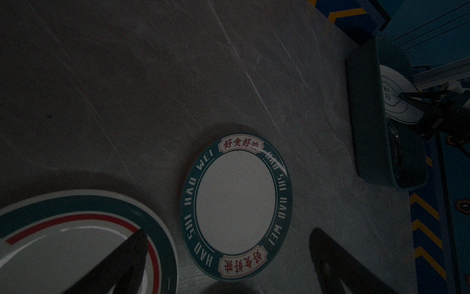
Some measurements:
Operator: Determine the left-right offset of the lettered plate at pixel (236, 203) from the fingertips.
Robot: Right 0.4 inches
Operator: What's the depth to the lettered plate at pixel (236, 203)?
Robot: About 9.4 inches
